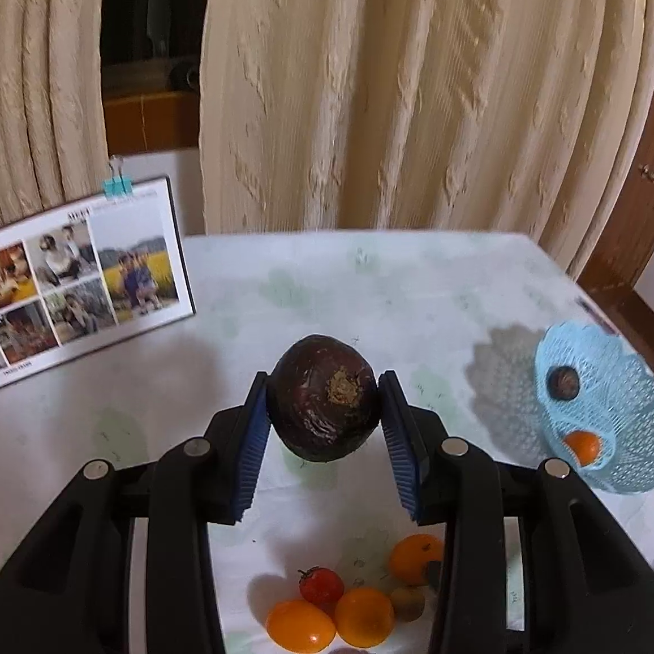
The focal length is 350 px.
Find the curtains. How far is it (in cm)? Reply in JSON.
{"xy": [386, 77], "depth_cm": 52.1}
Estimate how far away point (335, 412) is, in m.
0.107
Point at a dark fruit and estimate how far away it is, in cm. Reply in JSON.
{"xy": [325, 398], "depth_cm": 10.7}
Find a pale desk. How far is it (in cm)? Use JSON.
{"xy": [386, 281], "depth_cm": 43.1}
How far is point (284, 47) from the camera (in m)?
0.464
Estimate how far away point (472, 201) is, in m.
0.838
